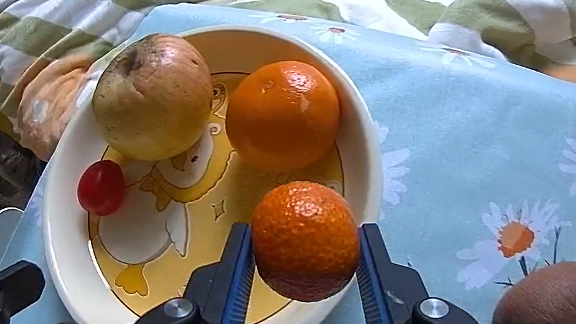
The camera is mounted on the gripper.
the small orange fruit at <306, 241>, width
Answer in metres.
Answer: 0.029
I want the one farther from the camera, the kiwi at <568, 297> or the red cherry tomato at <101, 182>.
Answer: red cherry tomato
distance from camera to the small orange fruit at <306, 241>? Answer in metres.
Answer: 0.097
